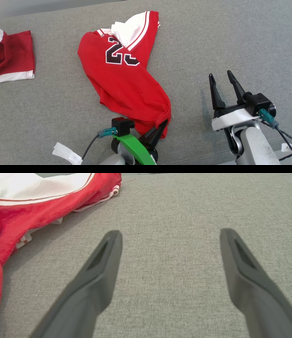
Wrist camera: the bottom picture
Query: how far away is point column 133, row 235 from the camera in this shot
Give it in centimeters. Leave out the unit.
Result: 26.5
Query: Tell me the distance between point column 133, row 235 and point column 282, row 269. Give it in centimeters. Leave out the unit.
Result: 14.6
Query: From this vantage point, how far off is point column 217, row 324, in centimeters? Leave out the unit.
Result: 18.4
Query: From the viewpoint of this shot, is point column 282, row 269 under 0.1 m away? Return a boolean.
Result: False
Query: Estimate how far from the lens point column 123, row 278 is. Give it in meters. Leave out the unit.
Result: 0.223
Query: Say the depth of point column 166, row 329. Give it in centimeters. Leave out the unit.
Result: 18.7
